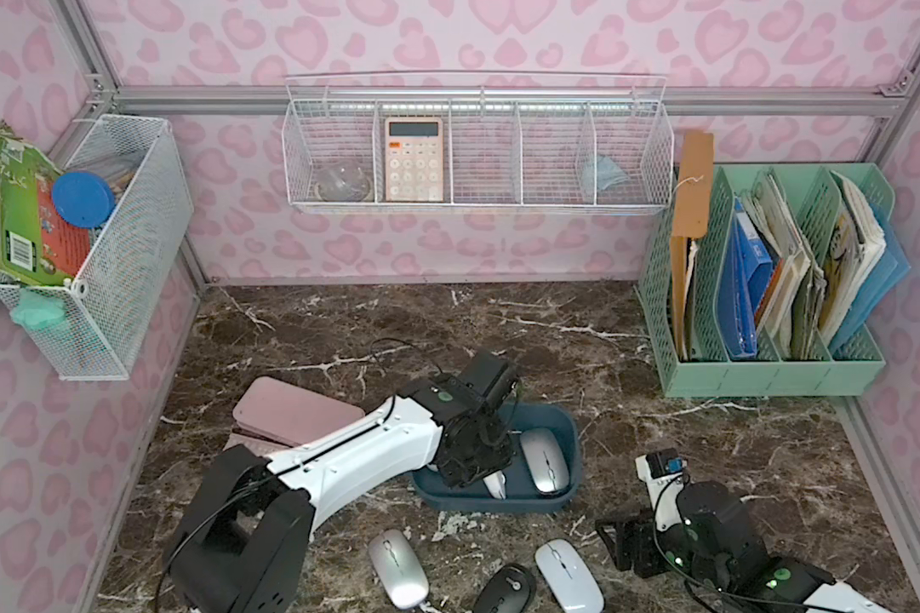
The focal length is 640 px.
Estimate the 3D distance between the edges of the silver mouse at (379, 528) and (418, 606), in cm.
11.6
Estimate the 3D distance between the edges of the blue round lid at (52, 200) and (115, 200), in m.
0.077
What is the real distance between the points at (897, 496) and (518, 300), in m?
0.683
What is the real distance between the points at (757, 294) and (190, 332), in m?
0.986
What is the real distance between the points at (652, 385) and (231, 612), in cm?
78.4
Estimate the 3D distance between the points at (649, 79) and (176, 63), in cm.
71.0
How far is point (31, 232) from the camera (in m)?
0.715
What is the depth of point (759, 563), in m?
0.662
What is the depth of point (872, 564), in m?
0.877
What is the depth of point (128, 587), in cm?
87.1
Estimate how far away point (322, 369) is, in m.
1.102
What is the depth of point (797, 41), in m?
0.928
